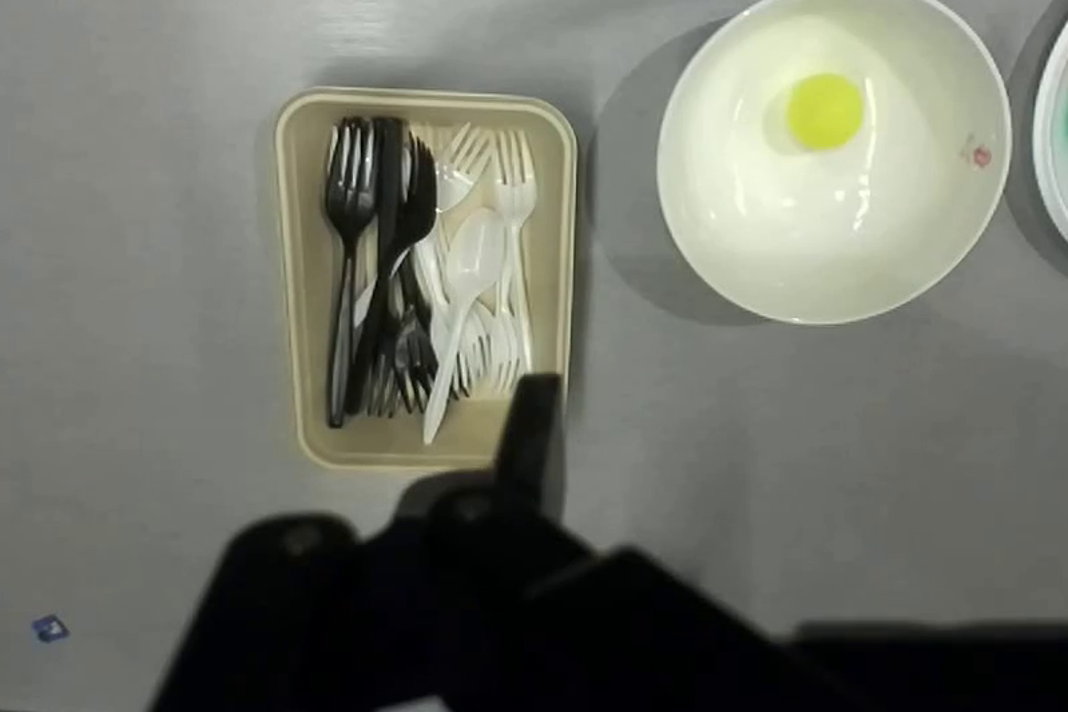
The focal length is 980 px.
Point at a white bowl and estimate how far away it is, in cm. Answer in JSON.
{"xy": [818, 233], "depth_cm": 56.2}
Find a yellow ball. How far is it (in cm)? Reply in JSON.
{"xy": [824, 112], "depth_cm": 51.9}
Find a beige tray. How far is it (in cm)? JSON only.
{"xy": [378, 442], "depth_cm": 58.5}
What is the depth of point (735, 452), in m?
0.638
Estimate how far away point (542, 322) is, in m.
0.572
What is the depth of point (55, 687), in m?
0.673
